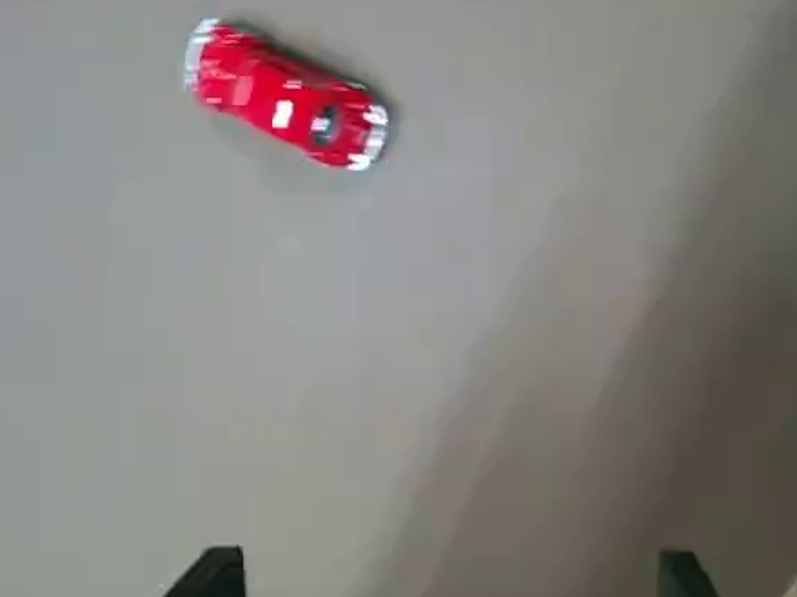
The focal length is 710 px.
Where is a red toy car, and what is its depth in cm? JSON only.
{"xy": [289, 93], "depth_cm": 37.4}
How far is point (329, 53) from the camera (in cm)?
39.5
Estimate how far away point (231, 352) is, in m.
0.464
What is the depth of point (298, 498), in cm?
49.2
